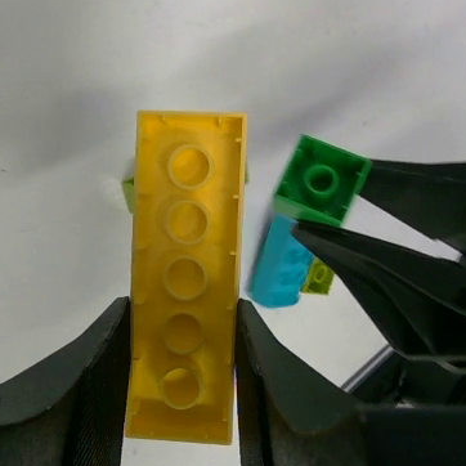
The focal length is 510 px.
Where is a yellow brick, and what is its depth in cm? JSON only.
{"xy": [189, 165], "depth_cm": 13.3}
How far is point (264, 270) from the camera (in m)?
0.347
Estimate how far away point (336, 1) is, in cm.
32.5
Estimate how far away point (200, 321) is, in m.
0.136
